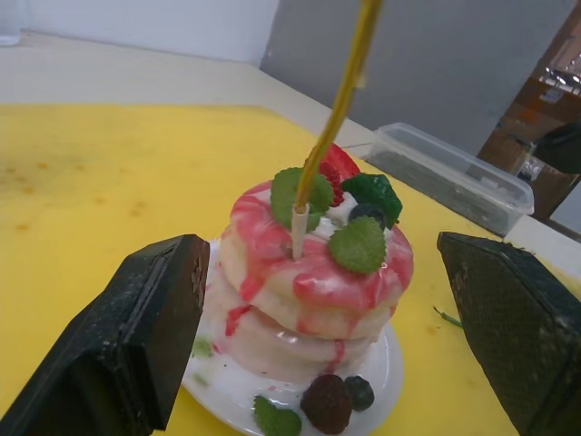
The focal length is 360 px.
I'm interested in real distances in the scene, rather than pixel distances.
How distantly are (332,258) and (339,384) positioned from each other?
0.05 m

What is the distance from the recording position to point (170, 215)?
229mm

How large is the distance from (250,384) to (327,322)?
0.04 metres

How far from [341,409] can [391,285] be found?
0.05 meters

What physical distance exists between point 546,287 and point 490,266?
0.039 ft

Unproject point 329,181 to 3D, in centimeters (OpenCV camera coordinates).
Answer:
(1.5, -1.4, 13.7)

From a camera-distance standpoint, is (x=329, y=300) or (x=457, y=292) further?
(x=329, y=300)

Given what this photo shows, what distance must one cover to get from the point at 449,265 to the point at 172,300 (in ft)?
0.23

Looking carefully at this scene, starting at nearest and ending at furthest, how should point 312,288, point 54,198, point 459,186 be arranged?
point 312,288 < point 54,198 < point 459,186

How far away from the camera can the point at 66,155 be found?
0.802 feet

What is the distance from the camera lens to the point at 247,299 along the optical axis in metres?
0.13

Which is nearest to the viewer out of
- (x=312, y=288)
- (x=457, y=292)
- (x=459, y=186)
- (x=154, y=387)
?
(x=154, y=387)

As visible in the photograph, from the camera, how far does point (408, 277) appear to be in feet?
0.48

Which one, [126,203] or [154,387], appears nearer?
[154,387]

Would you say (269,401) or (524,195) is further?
(524,195)

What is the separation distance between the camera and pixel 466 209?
1.403 feet

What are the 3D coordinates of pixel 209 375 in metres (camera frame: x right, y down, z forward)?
(-0.031, 0.059, 0.134)

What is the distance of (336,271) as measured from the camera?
0.404 feet

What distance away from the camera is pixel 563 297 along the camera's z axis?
2.47 inches

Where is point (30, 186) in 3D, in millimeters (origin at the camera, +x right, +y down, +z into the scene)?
(-153, -18, 207)

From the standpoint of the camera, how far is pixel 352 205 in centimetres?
13.7

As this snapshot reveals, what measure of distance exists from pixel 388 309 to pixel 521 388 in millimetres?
76

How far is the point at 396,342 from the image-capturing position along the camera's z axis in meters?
0.19
